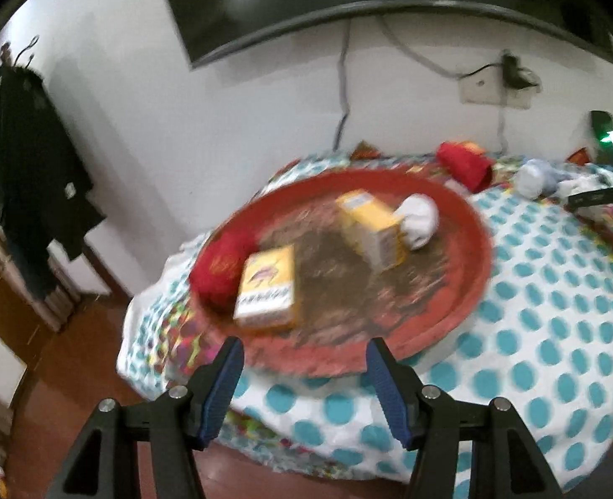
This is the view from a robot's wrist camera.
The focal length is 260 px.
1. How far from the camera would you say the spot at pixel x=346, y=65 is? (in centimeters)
The spot at pixel x=346, y=65 sits about 41.7 cm away.
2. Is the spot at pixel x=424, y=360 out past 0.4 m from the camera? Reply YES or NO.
NO.
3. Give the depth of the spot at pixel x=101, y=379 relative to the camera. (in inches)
Roughly 38.7 in from the viewpoint.
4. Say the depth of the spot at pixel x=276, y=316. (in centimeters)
Maybe 20.9 cm.
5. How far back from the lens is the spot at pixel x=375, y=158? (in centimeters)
Somewhere near 50.8 cm.
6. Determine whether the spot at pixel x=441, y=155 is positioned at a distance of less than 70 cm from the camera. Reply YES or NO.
YES.
